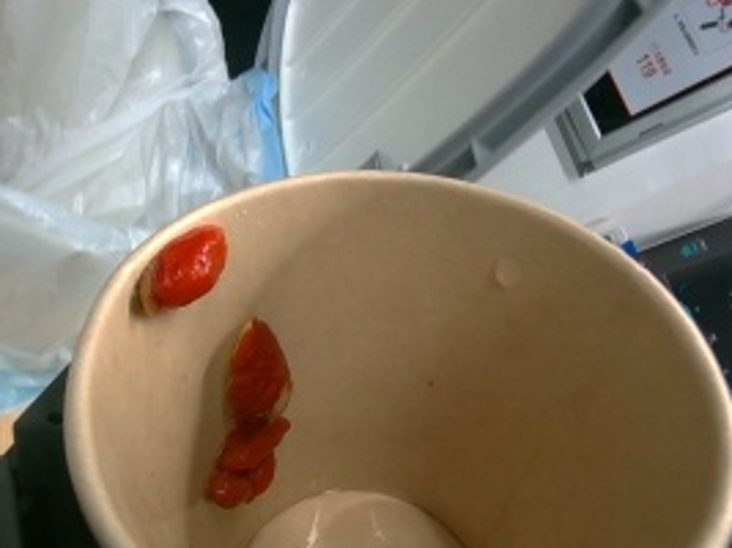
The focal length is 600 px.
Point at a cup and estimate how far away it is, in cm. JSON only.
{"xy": [503, 395], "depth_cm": 11.2}
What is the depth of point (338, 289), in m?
0.11
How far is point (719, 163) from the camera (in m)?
1.20
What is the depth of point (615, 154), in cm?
129.5
